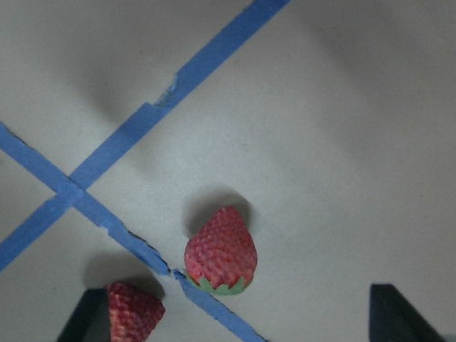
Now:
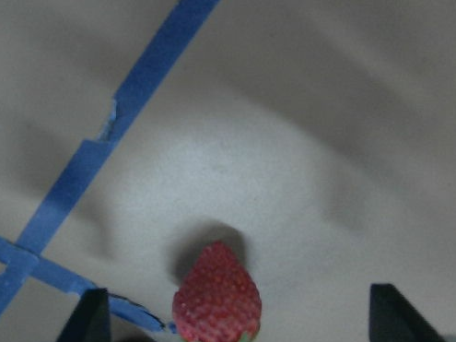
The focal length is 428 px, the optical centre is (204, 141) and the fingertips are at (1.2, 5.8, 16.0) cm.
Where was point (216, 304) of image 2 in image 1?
[223, 250]
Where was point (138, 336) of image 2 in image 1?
[147, 275]
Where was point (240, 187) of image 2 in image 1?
[257, 166]
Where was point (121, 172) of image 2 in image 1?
[166, 135]
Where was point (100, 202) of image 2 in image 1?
[145, 156]
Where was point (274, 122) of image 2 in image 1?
[296, 115]
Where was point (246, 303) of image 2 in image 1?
[246, 256]
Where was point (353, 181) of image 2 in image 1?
[351, 173]
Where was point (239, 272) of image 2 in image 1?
[244, 232]
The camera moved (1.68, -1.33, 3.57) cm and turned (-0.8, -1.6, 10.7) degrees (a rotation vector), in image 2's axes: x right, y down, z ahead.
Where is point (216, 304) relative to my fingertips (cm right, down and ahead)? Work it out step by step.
Same point in image 1: (223, 250)
Lens distortion: small
Corrected for the turn = (223, 250) rotated by (0.8, 1.6, -10.7) degrees = (254, 237)
Shift in y = 237 - 304 = -67 px
Pixels from centre = 237 - 141 = 96 px
Depth = (focal length * move down - pixels from centre * move ahead) / shift = (428 * (-1.33) - 96 * 3.57) / (-67) = (-569.24 - 342.72) / (-67) = -911.96 / (-67) = 13.6 cm
Right of the camera = (x - centre x) * depth / focal length = (216 - 204) * 13.6 / 428 = 0.4 cm
Down from the camera = (y - centre y) * depth / focal length = (304 - 141) * 13.6 / 428 = 5.2 cm
Offset = (right, down, depth) - fingertips = (0.4, 5.2, 13.6) - (1.2, 5.8, 16.0) = (-0.8, -0.6, -2.4) cm
If I closed now, would that point be between the fingertips? yes
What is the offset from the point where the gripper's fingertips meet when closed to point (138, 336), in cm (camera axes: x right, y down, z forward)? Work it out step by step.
Same point in image 1: (147, 275)
Lens distortion: small
Corrected for the turn = (147, 275) rotated by (0.8, 1.6, -10.7) degrees = (184, 275)
Shift in y = 275 - 336 = -61 px
Pixels from centre = 275 - 141 = 134 px
Depth = (focal length * move down - pixels from centre * move ahead) / shift = (428 * (-1.33) - 134 * 3.57) / (-61) = (-569.24 - 478.38) / (-61) = -1047.62 / (-61) = 17.2 cm
Right of the camera = (x - centre x) * depth / focal length = (138 - 204) * 17.2 / 428 = -2.7 cm
Down from the camera = (y - centre y) * depth / focal length = (336 - 141) * 17.2 / 428 = 7.8 cm
Offset = (right, down, depth) - fingertips = (-2.7, 7.8, 17.2) - (1.2, 5.8, 16.0) = (-3.9, 2.0, 1.2) cm
If I closed now, would that point be between the fingertips? no
